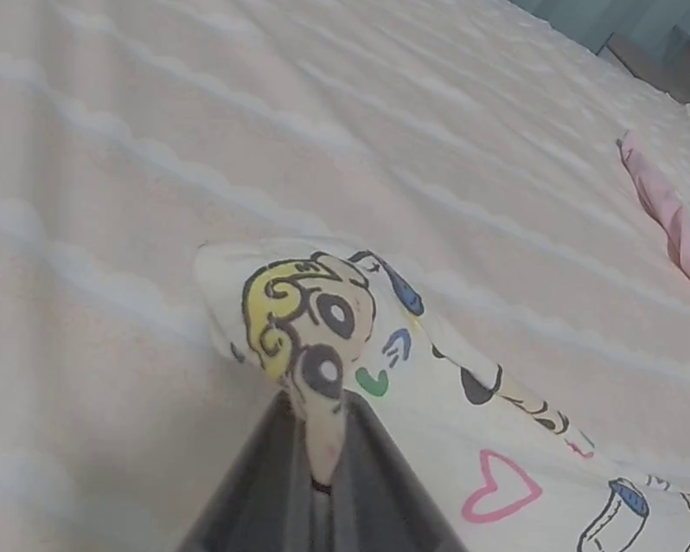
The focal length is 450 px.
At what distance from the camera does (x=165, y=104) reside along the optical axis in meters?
0.231

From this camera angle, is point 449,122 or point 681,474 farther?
point 449,122

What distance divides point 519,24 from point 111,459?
2.876 ft

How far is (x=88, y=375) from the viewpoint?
0.148 m

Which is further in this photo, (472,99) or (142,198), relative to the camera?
(472,99)

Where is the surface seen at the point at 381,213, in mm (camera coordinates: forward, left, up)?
(263, -22, 36)

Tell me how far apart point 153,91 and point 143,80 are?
0.011m

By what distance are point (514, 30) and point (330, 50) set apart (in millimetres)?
489

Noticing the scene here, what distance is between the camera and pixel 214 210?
0.690ft

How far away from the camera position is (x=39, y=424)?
0.132 m

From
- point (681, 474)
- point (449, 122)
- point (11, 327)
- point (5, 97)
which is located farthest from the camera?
point (449, 122)

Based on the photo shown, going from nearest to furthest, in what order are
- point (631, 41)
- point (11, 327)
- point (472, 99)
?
point (11, 327)
point (472, 99)
point (631, 41)

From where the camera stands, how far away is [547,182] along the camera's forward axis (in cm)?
38.3

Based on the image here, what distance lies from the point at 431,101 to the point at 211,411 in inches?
12.58

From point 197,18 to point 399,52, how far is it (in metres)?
0.207

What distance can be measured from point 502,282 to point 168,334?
19.7 cm

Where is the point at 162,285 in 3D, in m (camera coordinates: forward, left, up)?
(0.178, 0.075, -0.006)

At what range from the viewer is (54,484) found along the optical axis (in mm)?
126

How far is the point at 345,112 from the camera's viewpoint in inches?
12.00

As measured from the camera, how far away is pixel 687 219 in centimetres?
42.8

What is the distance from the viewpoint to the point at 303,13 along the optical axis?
37.2cm

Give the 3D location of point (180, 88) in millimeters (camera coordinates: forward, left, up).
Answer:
(243, 100, 110)

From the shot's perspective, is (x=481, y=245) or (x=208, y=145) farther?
(x=481, y=245)
